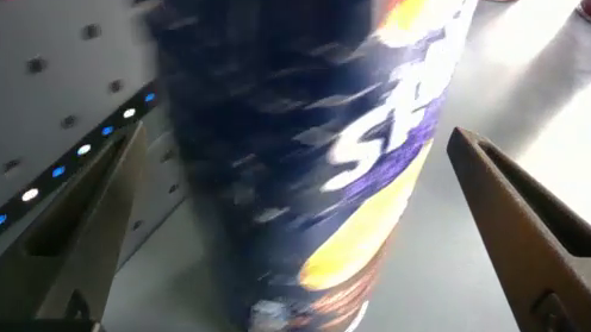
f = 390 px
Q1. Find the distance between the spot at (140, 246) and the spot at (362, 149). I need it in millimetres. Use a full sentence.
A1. The spot at (362, 149) lies at a distance from the spot at (140, 246) of about 145 millimetres.

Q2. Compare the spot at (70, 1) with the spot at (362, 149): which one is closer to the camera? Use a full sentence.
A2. Looking at the spot at (70, 1) and the spot at (362, 149), what sits nearer the lens is the spot at (362, 149).

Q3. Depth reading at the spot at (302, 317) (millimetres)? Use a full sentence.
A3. The distance between the camera and the spot at (302, 317) comes out to 130 millimetres.

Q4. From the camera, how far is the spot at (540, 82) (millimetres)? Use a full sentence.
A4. The camera sees the spot at (540, 82) at a depth of 301 millimetres.

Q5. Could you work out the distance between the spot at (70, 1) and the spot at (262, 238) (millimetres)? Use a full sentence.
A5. A string stretched from the spot at (70, 1) to the spot at (262, 238) would measure 98 millimetres.

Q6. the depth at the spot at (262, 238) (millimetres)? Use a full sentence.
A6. The depth at the spot at (262, 238) is 100 millimetres.

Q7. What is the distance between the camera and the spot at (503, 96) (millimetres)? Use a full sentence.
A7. Looking through the camera, the spot at (503, 96) is about 286 millimetres away.

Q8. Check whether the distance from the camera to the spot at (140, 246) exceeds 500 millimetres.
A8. no

